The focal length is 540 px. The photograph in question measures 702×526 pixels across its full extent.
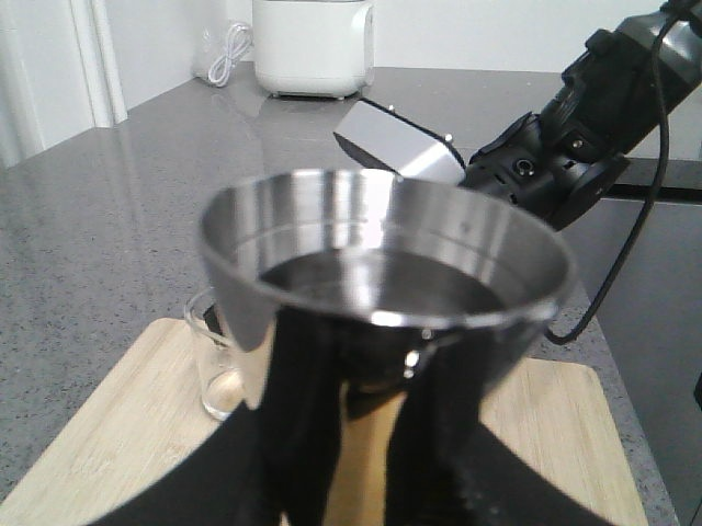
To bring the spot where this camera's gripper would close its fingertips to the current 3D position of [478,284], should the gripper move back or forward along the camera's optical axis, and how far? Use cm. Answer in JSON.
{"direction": "back", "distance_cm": 3.3}

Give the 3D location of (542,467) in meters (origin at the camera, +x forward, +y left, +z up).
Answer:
(0.259, -0.091, -0.108)

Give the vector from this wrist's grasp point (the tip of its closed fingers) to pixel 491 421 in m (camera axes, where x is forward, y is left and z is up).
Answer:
(0.167, -0.074, -0.061)

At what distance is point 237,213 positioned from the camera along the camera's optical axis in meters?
0.074

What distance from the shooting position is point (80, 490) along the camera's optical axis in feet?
0.798

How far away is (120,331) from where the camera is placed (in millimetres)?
372

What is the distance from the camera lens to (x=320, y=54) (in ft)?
3.039

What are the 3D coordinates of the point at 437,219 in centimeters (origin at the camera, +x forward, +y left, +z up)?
(8.7, -1.4, 0.3)

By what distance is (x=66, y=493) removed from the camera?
0.794 ft

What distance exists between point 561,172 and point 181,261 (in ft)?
1.005

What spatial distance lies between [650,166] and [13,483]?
75.8 centimetres

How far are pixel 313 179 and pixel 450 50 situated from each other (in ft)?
4.071

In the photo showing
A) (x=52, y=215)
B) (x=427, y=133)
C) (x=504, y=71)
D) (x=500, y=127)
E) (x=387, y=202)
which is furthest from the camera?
(x=504, y=71)

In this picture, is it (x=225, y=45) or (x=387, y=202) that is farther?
(x=225, y=45)

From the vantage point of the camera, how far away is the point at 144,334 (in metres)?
0.346

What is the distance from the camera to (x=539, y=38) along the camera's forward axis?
1200mm

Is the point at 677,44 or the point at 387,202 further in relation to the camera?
the point at 677,44

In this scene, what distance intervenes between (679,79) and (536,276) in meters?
0.276

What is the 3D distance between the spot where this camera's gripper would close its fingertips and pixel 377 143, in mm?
149

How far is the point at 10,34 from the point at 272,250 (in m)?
0.715

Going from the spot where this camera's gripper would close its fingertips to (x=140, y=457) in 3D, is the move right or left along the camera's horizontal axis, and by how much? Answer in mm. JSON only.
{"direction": "left", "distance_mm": 100}

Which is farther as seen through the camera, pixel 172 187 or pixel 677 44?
pixel 172 187

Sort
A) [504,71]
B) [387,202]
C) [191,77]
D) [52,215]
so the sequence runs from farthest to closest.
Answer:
[504,71], [191,77], [52,215], [387,202]

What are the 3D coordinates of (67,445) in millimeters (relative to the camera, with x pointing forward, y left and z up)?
(265, 138, -99)

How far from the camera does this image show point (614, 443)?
0.895 feet

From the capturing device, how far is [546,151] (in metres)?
0.322

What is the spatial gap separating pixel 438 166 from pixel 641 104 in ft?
0.438
